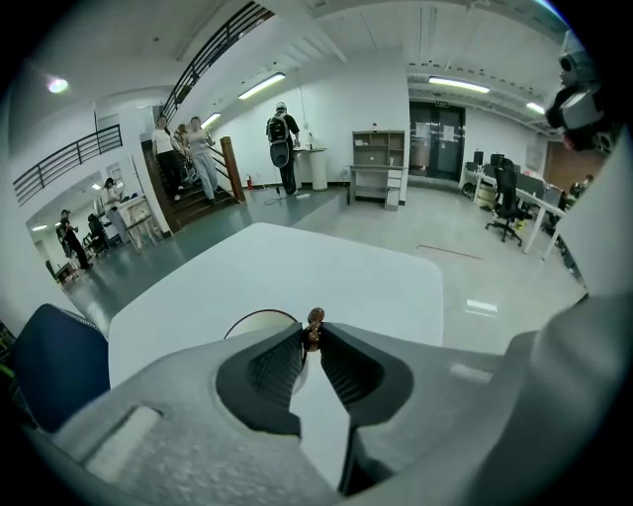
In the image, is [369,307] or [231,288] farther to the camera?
[231,288]

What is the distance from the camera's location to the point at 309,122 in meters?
2.53

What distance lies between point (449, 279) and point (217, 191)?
13.226 feet

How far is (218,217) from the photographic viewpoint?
7.039ft

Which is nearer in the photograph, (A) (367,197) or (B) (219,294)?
(B) (219,294)

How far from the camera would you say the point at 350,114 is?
7.000 feet

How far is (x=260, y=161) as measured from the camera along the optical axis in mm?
3535

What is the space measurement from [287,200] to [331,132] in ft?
5.46

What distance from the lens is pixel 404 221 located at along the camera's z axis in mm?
2075

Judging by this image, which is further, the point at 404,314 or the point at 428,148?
the point at 428,148

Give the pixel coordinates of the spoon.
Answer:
(314, 319)

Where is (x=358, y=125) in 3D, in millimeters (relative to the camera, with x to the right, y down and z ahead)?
(787, -2322, 2194)

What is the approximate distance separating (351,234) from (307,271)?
5.359 ft

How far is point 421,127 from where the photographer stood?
242.8 cm

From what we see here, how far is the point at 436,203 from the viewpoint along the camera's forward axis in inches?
104.30

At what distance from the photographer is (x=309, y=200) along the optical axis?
233.7 cm

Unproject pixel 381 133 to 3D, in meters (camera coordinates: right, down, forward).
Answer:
(1.151, -2.068, 2.093)

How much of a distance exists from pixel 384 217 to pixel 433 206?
4.616ft
